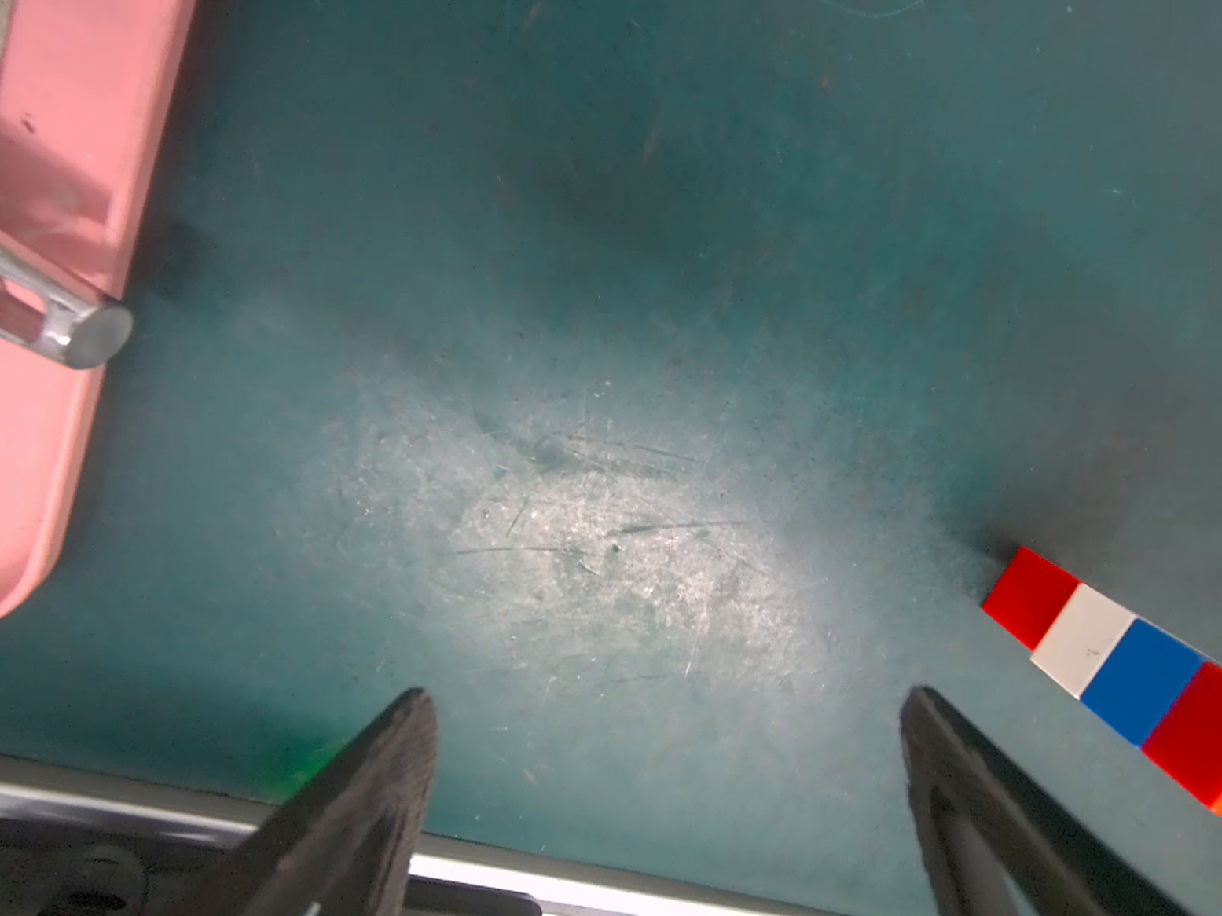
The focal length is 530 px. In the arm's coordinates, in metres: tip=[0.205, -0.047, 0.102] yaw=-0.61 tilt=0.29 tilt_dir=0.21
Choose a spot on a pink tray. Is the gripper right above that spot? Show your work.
Pink tray: pixel (95, 27)
Going straight down, the gripper lands at: (615, 516)
Gap right in the image ≈ -0.117 m
Gap up in the image ≈ 0.127 m
Image right, in the arm's axes = (cos(yaw), sin(yaw)) = (cos(-0.61), sin(-0.61)) = (0.820, -0.573)
Image up, in the arm's axes = (-sin(yaw), cos(yaw)) = (0.573, 0.820)
Move = gap right × image right + gap up × image up = -0.117 × (0.820, -0.573) + 0.127 × (0.573, 0.820) = (-0.023, 0.171) m
Target = tip + move = (0.205, -0.047) + (-0.023, 0.171) = (0.182, 0.124) m
Length of the move = √((-0.023)² + 0.171²) = 0.173 m
Lined up (within 0.02 m)? 0.173 ≥ 0.02, so no
